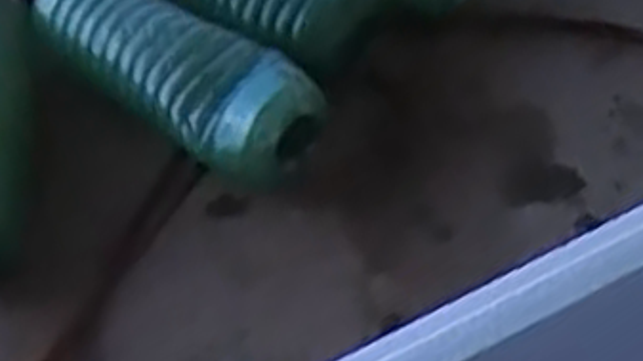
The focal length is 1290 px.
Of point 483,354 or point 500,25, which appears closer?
point 483,354

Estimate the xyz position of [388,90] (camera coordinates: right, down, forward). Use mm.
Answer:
(45, -61, 873)

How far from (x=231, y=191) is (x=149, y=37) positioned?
11.0 cm

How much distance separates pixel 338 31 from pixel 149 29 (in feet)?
0.392

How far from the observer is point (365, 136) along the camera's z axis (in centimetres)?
84.3

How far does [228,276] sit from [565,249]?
0.431 meters

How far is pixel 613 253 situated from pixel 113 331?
447mm

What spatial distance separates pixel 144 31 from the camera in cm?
81.2

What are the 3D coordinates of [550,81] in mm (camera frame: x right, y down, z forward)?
(150, -65, 832)

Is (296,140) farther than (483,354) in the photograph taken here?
Yes

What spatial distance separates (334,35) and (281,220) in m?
0.129

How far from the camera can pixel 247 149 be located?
0.760 meters

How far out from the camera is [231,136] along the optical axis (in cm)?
77.6

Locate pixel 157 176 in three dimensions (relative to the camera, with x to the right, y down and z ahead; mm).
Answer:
(-104, -3, 827)

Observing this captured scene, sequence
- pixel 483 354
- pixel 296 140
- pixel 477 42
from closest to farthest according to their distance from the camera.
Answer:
1. pixel 483 354
2. pixel 296 140
3. pixel 477 42

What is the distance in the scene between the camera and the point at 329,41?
0.827m

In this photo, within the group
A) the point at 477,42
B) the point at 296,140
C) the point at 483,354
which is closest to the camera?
the point at 483,354

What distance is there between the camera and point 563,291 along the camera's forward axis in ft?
1.127

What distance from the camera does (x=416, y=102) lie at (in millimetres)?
859

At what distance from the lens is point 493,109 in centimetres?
83.4

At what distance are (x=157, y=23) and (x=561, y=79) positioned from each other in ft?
0.860

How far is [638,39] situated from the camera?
32.66 inches

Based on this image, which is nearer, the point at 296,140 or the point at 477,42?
the point at 296,140
